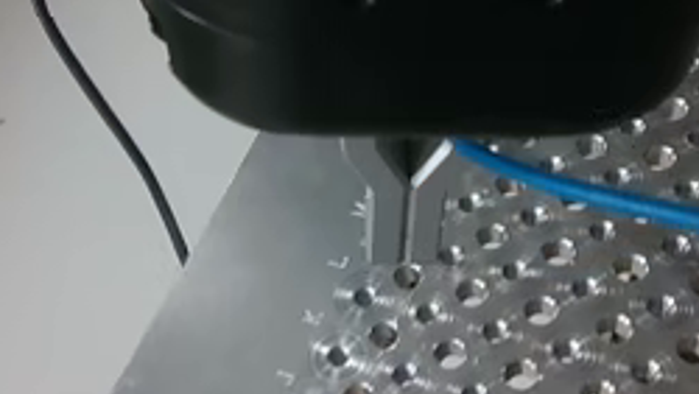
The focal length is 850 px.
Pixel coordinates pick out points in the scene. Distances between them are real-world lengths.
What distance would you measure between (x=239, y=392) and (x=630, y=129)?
0.144 metres

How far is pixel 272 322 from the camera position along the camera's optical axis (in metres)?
0.255

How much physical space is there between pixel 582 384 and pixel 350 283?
0.073 m

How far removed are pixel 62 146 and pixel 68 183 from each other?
0.076 meters

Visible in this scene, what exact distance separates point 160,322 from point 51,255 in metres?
0.948

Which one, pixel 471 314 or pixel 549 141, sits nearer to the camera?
pixel 471 314

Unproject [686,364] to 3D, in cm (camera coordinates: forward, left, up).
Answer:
(22.3, -8.8, -4.4)

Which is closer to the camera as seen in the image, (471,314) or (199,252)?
(471,314)

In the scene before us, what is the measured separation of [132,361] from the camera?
0.257 metres

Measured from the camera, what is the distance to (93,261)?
1.122 meters

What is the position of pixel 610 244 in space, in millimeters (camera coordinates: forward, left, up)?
(247, -76, -14)

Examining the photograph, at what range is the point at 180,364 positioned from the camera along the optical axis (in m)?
0.253

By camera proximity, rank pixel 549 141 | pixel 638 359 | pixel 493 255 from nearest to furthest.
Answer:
pixel 638 359 < pixel 493 255 < pixel 549 141

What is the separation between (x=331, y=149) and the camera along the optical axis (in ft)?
0.953

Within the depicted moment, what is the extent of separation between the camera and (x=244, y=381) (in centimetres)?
24.6

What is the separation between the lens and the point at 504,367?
23.2cm

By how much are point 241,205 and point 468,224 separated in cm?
7.6

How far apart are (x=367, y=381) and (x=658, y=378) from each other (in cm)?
7.7

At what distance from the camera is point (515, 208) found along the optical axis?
261 millimetres

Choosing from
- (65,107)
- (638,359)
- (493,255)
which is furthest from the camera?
(65,107)

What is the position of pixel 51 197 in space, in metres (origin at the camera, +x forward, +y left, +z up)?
(1.212, 0.425, 0.000)

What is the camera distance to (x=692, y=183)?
25.4cm

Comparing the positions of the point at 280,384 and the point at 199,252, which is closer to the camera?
the point at 280,384
